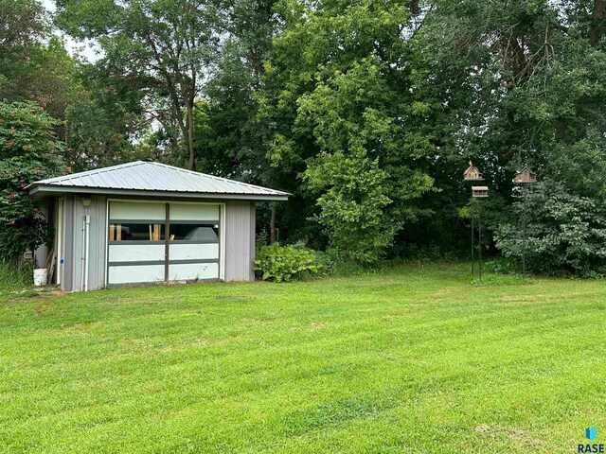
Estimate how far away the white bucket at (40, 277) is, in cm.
913.3
